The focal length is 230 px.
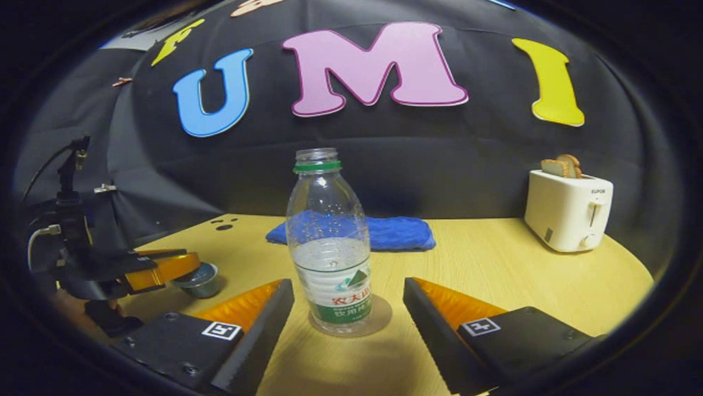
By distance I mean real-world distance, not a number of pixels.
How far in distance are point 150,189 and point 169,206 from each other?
112 millimetres

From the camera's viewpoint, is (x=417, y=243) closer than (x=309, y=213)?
No

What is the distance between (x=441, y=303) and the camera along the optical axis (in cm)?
10.7

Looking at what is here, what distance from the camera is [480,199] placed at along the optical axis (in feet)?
1.934

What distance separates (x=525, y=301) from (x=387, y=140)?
505mm

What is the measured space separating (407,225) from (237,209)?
0.564m

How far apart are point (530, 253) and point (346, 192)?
44.8cm

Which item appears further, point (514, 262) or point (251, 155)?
point (251, 155)

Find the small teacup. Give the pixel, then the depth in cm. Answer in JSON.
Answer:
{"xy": [203, 286], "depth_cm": 28.9}

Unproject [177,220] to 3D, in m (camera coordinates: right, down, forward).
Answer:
(-0.624, 0.074, 0.658)

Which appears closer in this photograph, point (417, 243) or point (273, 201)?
point (417, 243)

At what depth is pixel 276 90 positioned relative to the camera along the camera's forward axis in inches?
22.13

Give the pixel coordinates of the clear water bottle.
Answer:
[330,252]

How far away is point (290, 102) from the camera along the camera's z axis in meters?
0.573

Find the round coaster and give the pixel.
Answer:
[381, 314]

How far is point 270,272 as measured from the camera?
1.334 feet

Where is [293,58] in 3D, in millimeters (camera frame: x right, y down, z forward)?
(-150, -444, 519)

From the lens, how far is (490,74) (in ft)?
1.447

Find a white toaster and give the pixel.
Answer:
(567, 211)

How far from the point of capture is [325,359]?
0.186 metres

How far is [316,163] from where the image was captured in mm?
188
